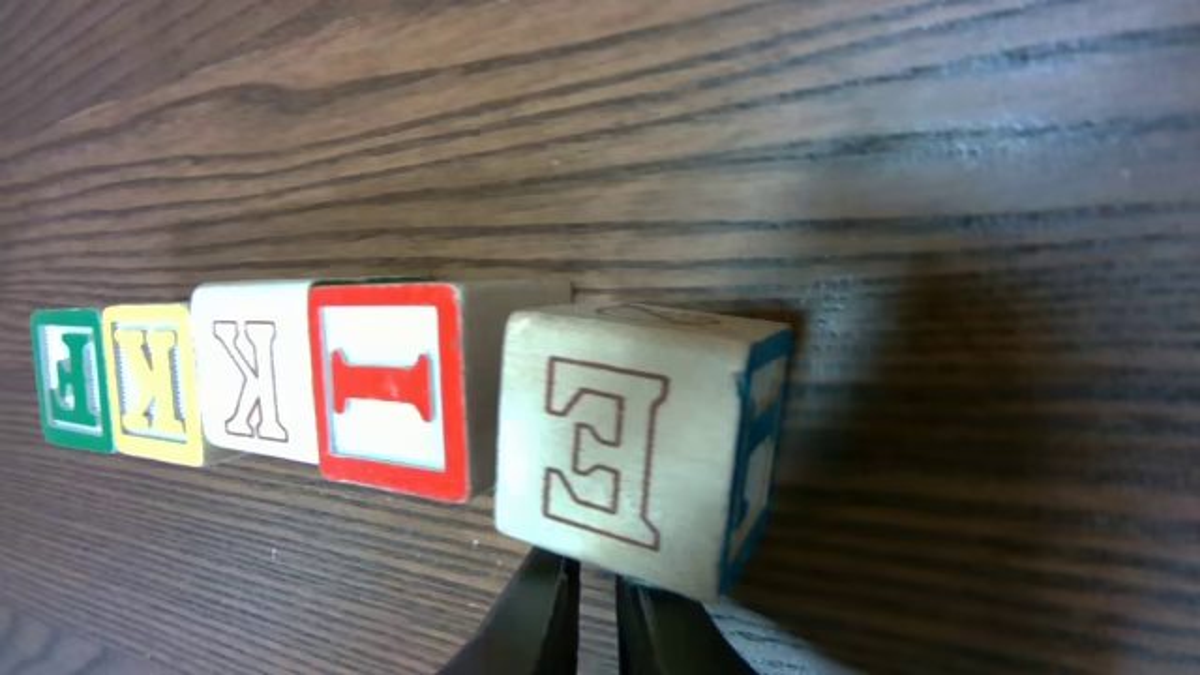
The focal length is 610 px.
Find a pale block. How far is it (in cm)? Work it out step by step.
Location: (252, 340)
Edge pixels: (251, 281), (257, 452)
Span in the image = sqrt((257 - 251)^2 + (452 - 281)^2) = 171 px
Physical span ≈ 2.8 cm
Distance = focal length * physical span / span in the image = 610 * 2.8 / 171 = 10.0 cm
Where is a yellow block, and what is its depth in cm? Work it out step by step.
Location: (147, 330)
Edge pixels: (142, 306), (160, 459)
Span in the image = sqrt((160 - 142)^2 + (459 - 306)^2) = 154 px
Physical span ≈ 2.9 cm
Distance = focal length * physical span / span in the image = 610 * 2.9 / 154 = 11.5 cm
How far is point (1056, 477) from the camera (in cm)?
7.7
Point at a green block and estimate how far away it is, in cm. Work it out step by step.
Location: (68, 349)
Edge pixels: (64, 309), (78, 449)
Span in the image = sqrt((78 - 64)^2 + (449 - 309)^2) = 141 px
Physical span ≈ 3.0 cm
Distance = focal length * physical span / span in the image = 610 * 3.0 / 141 = 13.0 cm
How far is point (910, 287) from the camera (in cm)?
8.2
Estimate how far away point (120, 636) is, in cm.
18.8
